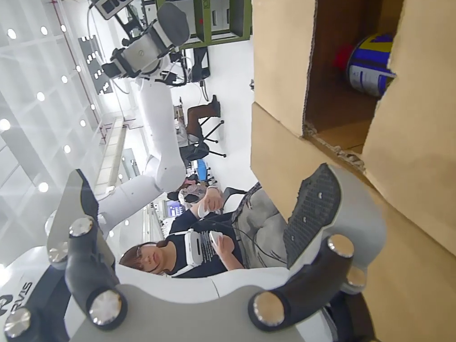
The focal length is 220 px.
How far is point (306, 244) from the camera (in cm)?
8.0
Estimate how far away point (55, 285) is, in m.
0.073
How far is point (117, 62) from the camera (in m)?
0.335
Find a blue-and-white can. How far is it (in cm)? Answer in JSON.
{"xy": [367, 67], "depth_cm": 20.7}
